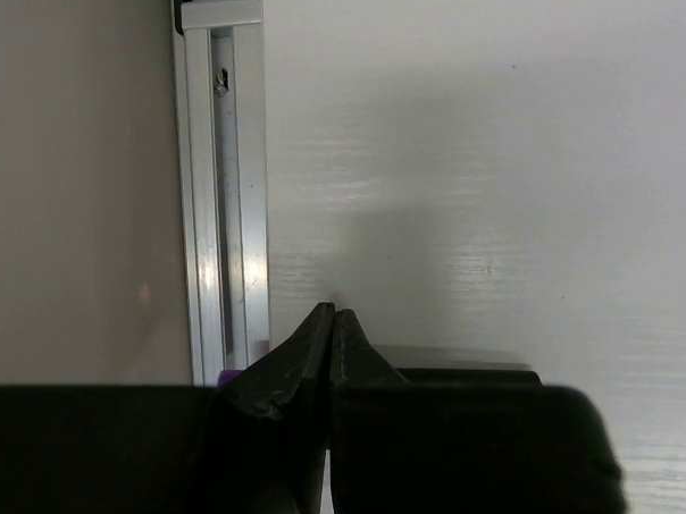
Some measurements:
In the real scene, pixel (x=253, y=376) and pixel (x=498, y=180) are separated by 100 millimeters, point to point.
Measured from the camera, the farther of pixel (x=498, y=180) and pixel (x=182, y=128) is pixel (x=182, y=128).
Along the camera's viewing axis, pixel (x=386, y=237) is 149 millimeters out.
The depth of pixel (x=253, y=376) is 86 millimeters.
